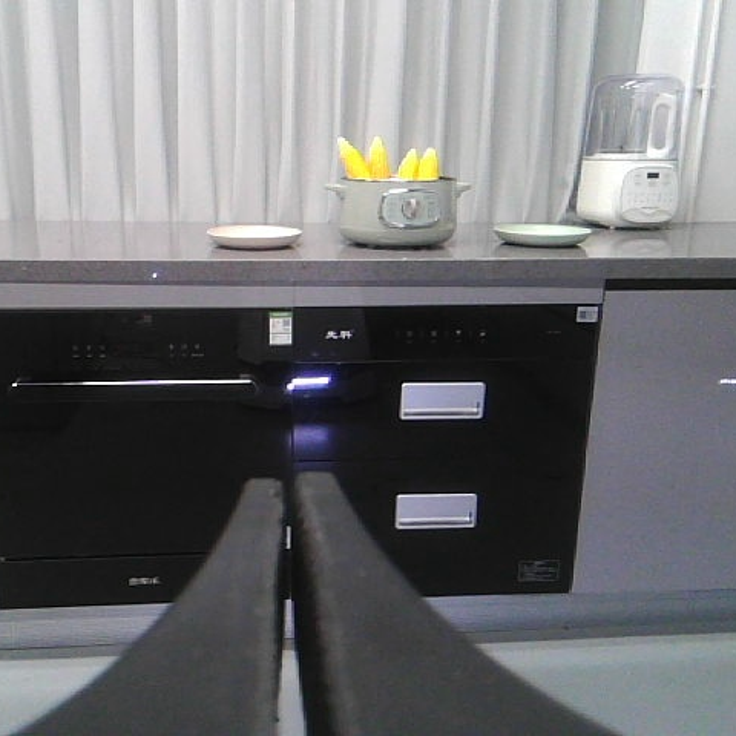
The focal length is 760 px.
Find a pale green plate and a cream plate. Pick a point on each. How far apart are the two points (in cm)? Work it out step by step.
Pale green plate: pixel (543, 235), depth ≈ 151.9 cm
Cream plate: pixel (255, 236), depth ≈ 147.5 cm
Offset across the image ≈ 57.3 cm
Depth offset = 151.9 - 147.5 = 4.4 cm
Distance = √(offset across the image² + depth offset²) = √(57.3² + 4.4²) = 57.5 cm
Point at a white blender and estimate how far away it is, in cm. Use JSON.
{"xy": [630, 151], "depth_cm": 187.0}
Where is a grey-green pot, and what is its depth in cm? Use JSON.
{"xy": [397, 212], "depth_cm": 144.9}
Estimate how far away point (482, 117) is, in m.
1.927
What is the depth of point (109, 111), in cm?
189.1
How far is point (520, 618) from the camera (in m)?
1.610
